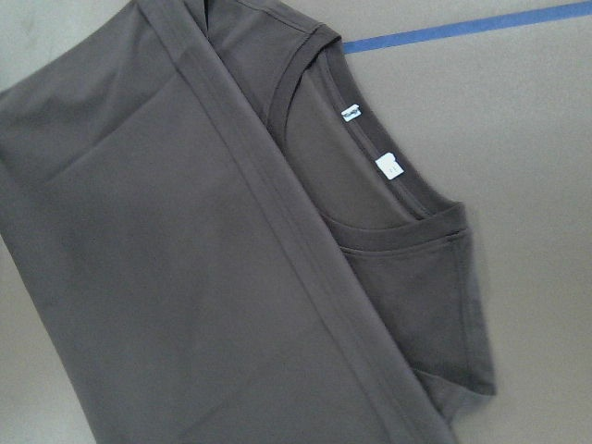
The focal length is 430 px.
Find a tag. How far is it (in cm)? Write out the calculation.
Pixel: (387, 164)
Endpoints: (382, 155), (396, 176)
Span in the image = sqrt((396 - 382)^2 + (176 - 155)^2) = 25 px
Physical span ≈ 1.9 cm
Distance from the camera = focal length * physical span / span in the image = 430 * 1.9 / 25 = 32.7 cm
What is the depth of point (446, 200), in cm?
31.1
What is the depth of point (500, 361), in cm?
29.0
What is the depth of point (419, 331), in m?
0.308
